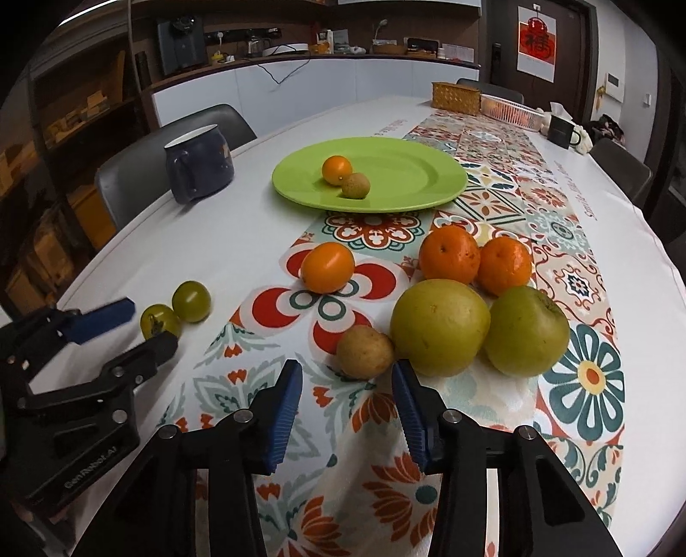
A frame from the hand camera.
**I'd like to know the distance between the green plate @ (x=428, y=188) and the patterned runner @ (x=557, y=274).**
15.1 cm

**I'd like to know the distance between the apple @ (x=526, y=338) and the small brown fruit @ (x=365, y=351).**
7.8 cm

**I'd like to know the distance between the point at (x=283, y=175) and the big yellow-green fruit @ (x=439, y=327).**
25.0 cm

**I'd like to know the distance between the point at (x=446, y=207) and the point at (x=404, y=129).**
32.7 cm

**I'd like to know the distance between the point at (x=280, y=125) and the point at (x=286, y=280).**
127.1 cm

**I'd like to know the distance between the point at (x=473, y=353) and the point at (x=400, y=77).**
205.2 cm

